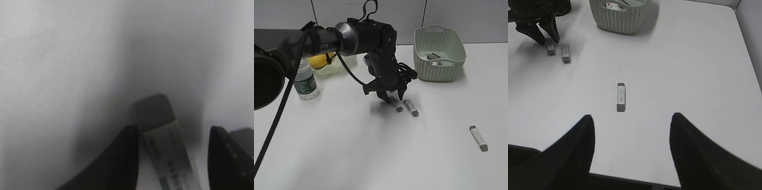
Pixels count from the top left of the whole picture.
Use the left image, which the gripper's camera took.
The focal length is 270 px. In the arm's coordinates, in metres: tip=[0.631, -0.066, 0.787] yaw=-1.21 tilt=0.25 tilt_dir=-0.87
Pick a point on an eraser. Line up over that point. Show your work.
Eraser: at (170, 163)
Going straight down, the gripper lands at: (172, 145)
Error right in the picture ≈ -0.002 m
Error up in the picture ≈ -0.007 m
Picture right, in the arm's axes = (cos(yaw), sin(yaw)) = (cos(-1.21), sin(-1.21)) = (0.353, -0.936)
Picture up, in the arm's axes = (-sin(yaw), cos(yaw)) = (0.936, 0.353)
Move = error right × picture right + error up × picture up = -0.002 × (0.353, -0.936) + (-0.007) × (0.936, 0.353) = (-0.007, -0.001) m
Goal = tip + move = (0.631, -0.066) + (-0.007, -0.001) = (0.624, -0.067) m
Distance to move = √((-0.007)² + (-0.001)²) = 0.007 m
Lined up to begin with (within 0.02 m)? 0.007 < 0.02, so yes
